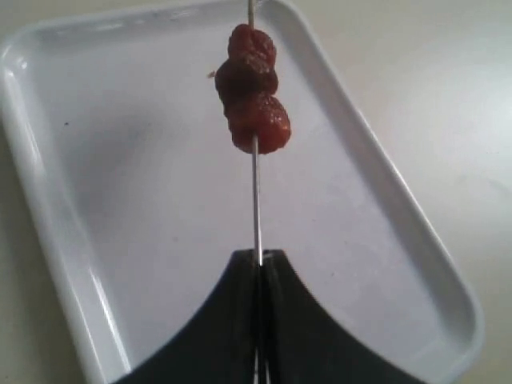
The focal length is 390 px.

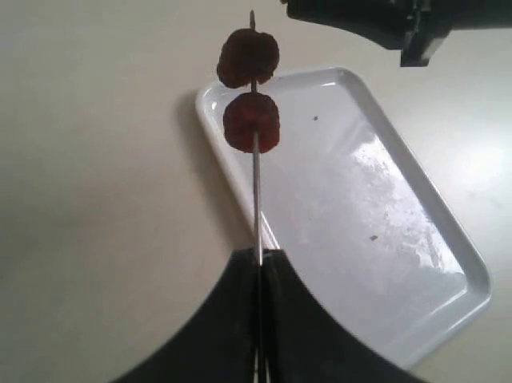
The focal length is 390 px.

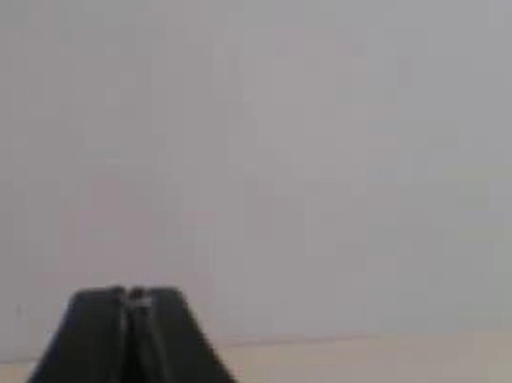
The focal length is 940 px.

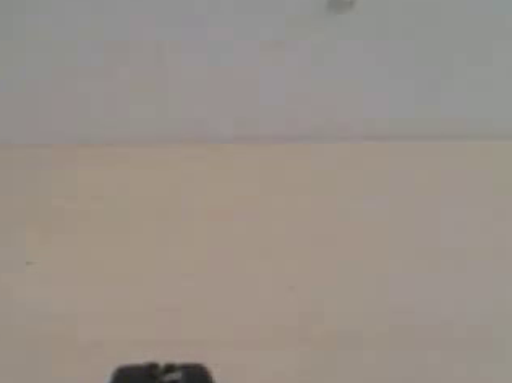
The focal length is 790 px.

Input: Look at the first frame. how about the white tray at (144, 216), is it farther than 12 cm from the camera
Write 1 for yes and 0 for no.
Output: 1
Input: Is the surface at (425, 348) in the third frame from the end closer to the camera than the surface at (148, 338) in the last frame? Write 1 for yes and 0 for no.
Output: 1
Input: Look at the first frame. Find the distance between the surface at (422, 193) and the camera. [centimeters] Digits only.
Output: 25.2
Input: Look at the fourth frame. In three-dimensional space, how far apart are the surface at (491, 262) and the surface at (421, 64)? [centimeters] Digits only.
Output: 21.7
